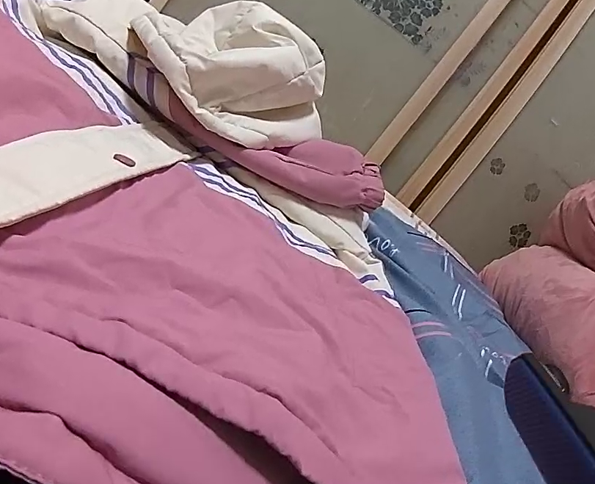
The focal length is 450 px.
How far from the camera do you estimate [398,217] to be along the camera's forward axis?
97.3 cm

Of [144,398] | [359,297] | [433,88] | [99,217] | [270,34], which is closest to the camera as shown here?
[144,398]

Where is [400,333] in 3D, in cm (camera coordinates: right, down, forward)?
(7.7, 6.9, 32.8)

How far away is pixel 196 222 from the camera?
0.263 m

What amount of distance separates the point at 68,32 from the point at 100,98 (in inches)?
4.51

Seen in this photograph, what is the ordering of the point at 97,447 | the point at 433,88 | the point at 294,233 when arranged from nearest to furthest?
1. the point at 97,447
2. the point at 294,233
3. the point at 433,88

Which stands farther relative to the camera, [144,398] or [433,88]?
[433,88]

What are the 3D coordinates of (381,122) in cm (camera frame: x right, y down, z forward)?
(23.4, -33.4, 121.6)

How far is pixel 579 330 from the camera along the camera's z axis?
26.93 inches

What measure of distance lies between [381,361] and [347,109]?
1.042 m

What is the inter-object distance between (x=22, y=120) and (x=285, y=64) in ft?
0.896

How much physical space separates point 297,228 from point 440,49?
97.1 cm

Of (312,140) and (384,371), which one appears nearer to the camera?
(384,371)

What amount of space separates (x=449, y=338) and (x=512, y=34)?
1.127 metres

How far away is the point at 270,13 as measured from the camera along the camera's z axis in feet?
1.504

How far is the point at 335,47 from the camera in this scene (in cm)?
116.3

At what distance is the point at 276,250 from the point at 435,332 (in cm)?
16.7

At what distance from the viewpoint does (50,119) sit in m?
0.241

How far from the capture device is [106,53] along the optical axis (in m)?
0.382

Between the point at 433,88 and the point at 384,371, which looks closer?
the point at 384,371

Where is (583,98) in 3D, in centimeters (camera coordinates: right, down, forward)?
(86.9, -43.6, 112.8)

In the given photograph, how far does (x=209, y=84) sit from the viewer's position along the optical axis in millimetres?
370

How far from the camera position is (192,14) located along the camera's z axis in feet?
3.783
